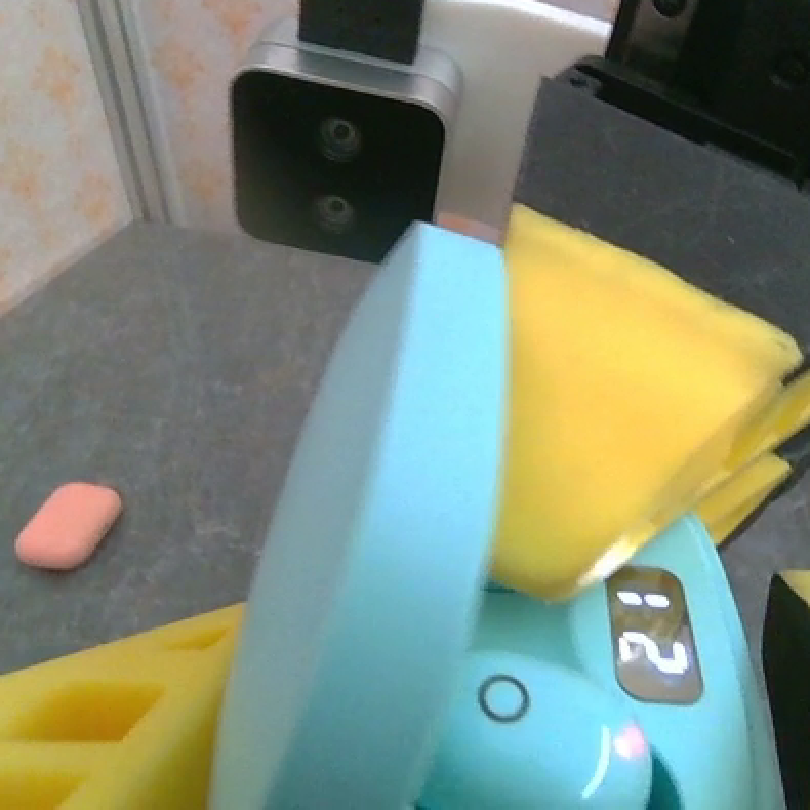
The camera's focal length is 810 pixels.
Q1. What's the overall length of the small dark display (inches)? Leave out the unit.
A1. 0.5

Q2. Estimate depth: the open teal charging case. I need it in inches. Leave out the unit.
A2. 2.1

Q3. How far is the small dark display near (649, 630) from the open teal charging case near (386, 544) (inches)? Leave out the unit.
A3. 1.4

